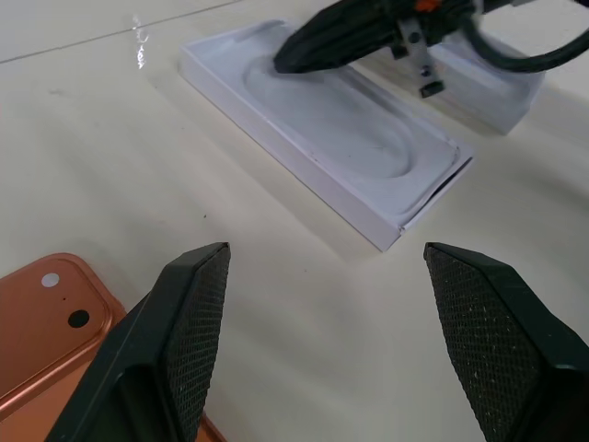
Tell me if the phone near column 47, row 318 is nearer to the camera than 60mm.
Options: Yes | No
No

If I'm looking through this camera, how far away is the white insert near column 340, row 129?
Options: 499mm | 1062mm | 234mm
234mm

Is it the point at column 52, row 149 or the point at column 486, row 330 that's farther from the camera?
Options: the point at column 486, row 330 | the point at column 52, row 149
the point at column 52, row 149

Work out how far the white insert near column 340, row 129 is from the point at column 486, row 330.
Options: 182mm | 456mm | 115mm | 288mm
182mm

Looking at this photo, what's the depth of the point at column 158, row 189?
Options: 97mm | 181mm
181mm

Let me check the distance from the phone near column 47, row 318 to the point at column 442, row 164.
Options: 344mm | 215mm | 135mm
215mm

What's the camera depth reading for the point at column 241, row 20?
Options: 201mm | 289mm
289mm

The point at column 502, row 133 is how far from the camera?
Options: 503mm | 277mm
277mm

